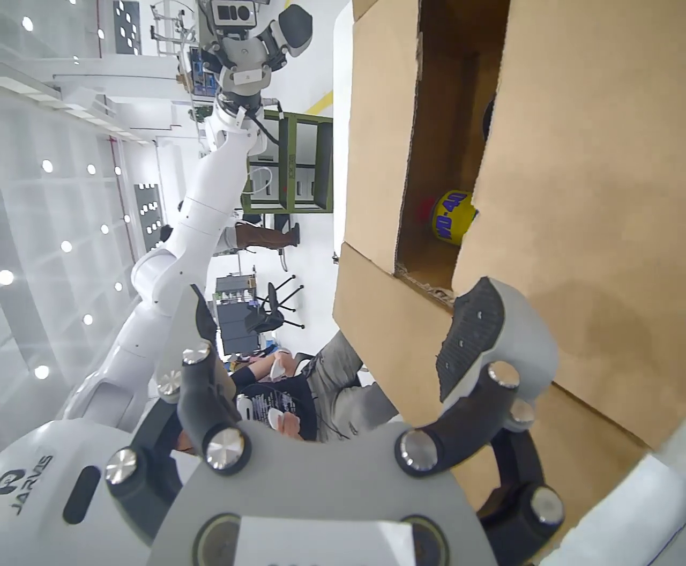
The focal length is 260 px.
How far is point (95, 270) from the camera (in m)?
4.776
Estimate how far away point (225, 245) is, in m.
2.957
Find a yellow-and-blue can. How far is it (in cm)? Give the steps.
Location: (453, 218)
Edges: (440, 239), (464, 191)
Size in pixels = √((464 - 440)² + (239 - 191)²) = 54 px
Real size ≈ 6.0 cm
Depth = focal length × real size / size in pixels = 260 × 6.0 / 54 = 28.9 cm
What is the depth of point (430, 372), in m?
0.212
